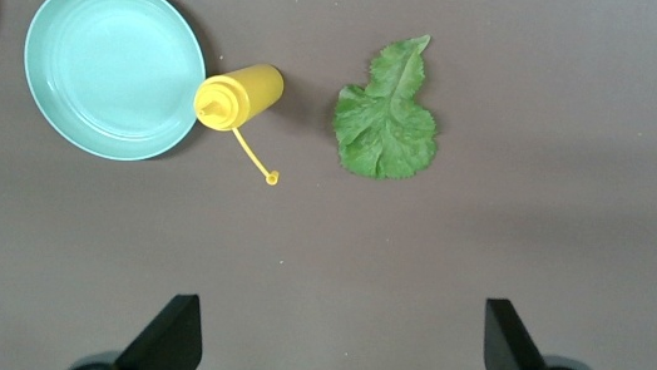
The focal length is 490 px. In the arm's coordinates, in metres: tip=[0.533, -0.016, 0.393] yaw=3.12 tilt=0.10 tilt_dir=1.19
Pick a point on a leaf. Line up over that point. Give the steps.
Leaf: at (385, 131)
Going straight down, the gripper lands at: (378, 113)
Offset right in the picture ≈ 0.008 m
Offset up in the picture ≈ -0.020 m
Picture right, in the arm's axes = (cos(yaw), sin(yaw)) = (cos(3.12), sin(3.12)) = (-1.000, 0.022)
Picture up, in the arm's axes = (-sin(yaw), cos(yaw)) = (-0.022, -1.000)
Move = offset right × picture right + offset up × picture up = 0.008 × (-1.000, 0.022) + (-0.020) × (-0.022, -1.000) = (-0.008, 0.020) m
Target = tip + move = (0.533, -0.016) + (-0.008, 0.020) = (0.525, 0.004) m
Distance to move = √((-0.008)² + 0.020²) = 0.022 m
Lined up to begin with (within 0.02 m)? 0.022 ≥ 0.02, so no
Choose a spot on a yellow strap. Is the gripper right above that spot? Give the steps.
Yellow strap: at (271, 177)
Going straight down, the gripper lands at: (378, 113)
Offset right in the picture ≈ -0.092 m
Offset up in the picture ≈ -0.036 m
Picture right, in the arm's axes = (cos(yaw), sin(yaw)) = (cos(3.12), sin(3.12)) = (-1.000, 0.022)
Picture up, in the arm's axes = (-sin(yaw), cos(yaw)) = (-0.022, -1.000)
Move = offset right × picture right + offset up × picture up = -0.092 × (-1.000, 0.022) + (-0.036) × (-0.022, -1.000) = (0.093, 0.034) m
Target = tip + move = (0.533, -0.016) + (0.093, 0.034) = (0.626, 0.018) m
Distance to move = √(0.093² + 0.034²) = 0.099 m
Lined up (within 0.02 m)? 0.099 ≥ 0.02, so no
